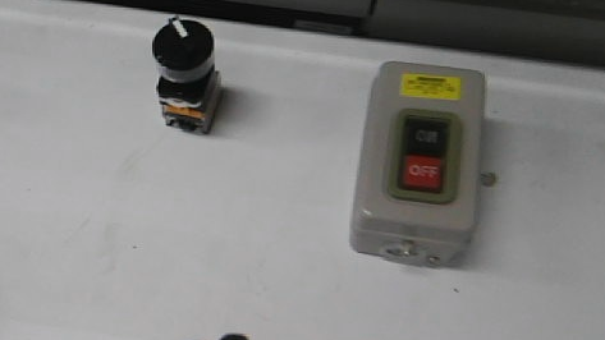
**Is the grey switch box at (417, 174)'s width under 4 centimetres? Yes or no?**
no

**From end to end, how long is the grey switch box at (417, 174)? No need to be exact. Write numbers in words.**
eleven centimetres

